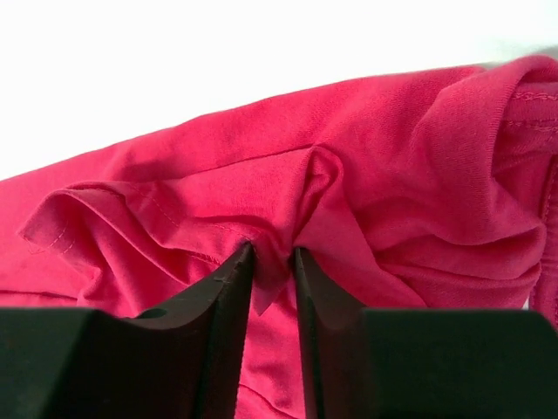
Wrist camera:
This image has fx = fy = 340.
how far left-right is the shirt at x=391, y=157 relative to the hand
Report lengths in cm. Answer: Right 4.4 cm.
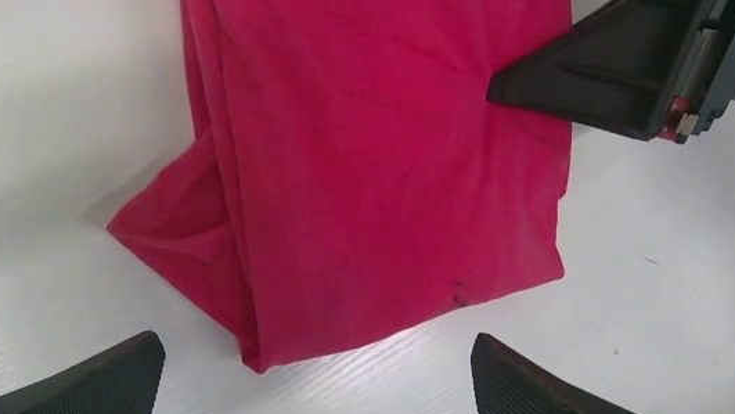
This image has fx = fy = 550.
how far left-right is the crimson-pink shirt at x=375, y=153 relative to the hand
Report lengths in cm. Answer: Right 2.3 cm.
